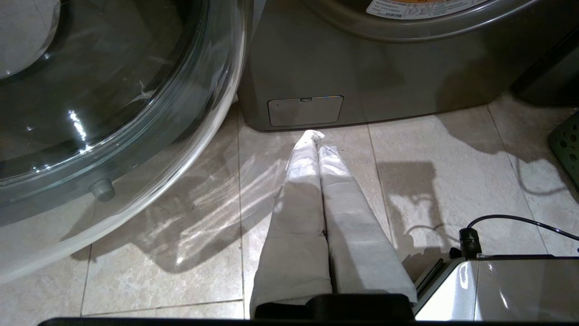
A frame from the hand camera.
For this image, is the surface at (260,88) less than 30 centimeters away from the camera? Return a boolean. false
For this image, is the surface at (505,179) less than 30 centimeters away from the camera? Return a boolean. false
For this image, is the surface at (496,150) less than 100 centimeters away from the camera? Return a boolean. true
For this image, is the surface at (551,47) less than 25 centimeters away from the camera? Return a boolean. false
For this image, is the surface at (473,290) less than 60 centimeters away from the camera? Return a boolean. true
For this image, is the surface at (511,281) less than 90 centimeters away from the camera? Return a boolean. true
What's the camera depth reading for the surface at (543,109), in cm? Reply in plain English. Somewhere near 74.5 centimeters.
